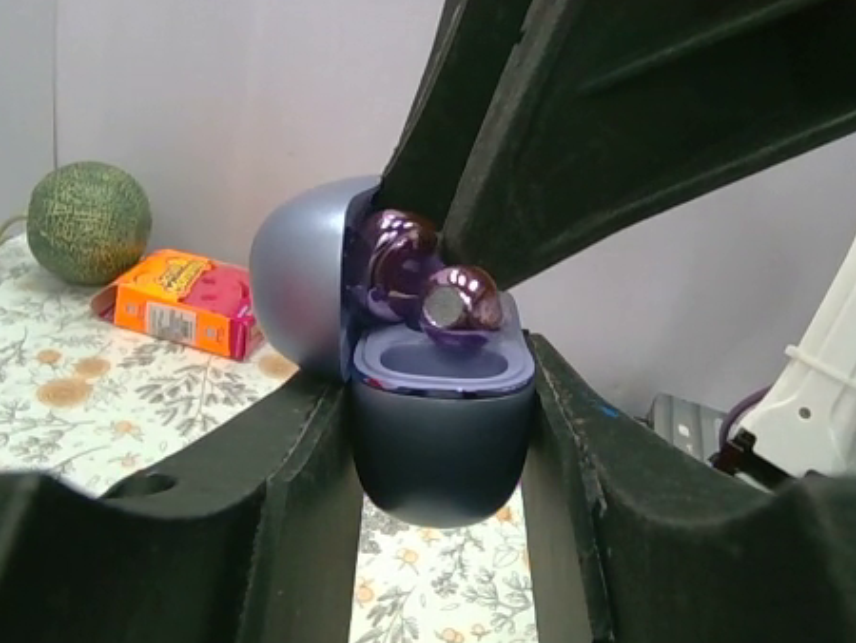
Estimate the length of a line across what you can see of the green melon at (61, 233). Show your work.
Real size ≈ 10.9 cm
Edges: (55, 171), (67, 282)
Apparent size = sqrt((67 - 55)^2 + (282 - 171)^2) = 112 px
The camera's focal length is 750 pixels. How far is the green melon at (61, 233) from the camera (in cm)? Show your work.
Distance = focal length * real size / apparent size = 750 * 10.9 / 112 = 73.0 cm
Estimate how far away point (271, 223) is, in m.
0.108
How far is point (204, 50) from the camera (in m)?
0.791
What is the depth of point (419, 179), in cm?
14.0
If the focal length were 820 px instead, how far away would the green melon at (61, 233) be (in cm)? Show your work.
Distance = focal length * real size / apparent size = 820 * 10.9 / 112 = 79.8 cm
